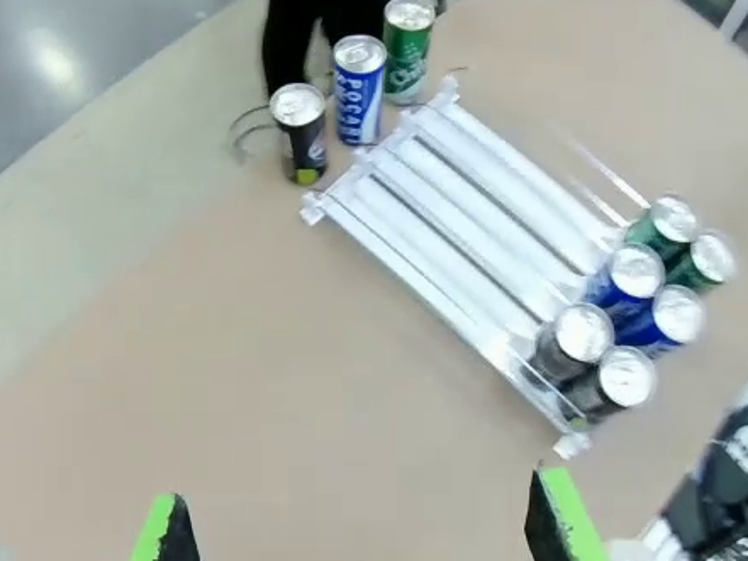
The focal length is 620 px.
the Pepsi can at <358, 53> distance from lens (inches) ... 22.6
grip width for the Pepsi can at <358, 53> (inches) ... 1.9
